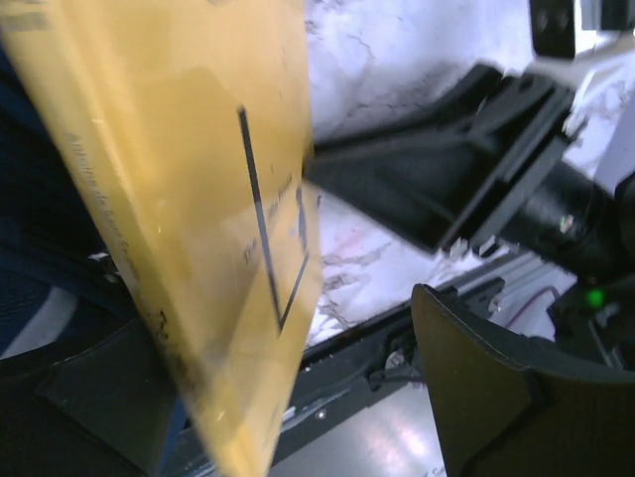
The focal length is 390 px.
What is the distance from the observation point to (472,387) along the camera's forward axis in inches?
3.57

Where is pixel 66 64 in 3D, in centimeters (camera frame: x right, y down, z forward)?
(-4.2, -2.9, 6.3)

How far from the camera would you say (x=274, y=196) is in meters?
0.159

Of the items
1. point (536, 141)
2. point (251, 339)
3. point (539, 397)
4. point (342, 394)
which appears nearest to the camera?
point (539, 397)

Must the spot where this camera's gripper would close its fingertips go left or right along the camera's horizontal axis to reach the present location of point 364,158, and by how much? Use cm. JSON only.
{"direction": "right", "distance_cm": 2.9}

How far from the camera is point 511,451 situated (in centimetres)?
7.3

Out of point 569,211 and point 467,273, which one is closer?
point 569,211

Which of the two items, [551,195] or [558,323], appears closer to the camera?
[551,195]

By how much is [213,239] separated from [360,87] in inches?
6.44

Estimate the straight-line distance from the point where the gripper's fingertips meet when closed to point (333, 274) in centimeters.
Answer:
15.7

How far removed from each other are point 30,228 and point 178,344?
53 mm

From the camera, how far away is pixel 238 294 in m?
0.129

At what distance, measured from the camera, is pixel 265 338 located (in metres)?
0.159

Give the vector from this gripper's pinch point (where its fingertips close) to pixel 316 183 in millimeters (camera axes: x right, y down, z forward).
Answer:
(4, -50, 51)

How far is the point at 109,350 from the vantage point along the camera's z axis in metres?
0.088

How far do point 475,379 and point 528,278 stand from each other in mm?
541

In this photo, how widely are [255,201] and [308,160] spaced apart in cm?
8.5

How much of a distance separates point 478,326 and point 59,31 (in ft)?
0.347

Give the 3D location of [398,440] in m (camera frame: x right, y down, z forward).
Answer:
(0.118, 0.300, 0.588)

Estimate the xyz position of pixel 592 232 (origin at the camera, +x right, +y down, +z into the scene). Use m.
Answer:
(0.155, -0.006, 0.219)

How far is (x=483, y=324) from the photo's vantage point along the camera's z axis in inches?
3.96

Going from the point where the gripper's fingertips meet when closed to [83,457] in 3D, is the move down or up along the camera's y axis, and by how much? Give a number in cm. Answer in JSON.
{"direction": "down", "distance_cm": 2.5}

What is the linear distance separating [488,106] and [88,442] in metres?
0.201

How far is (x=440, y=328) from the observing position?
0.115 meters

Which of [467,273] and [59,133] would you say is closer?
[59,133]

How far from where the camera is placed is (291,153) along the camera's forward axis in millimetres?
182

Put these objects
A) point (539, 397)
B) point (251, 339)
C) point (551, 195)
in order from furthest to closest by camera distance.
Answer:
1. point (551, 195)
2. point (251, 339)
3. point (539, 397)
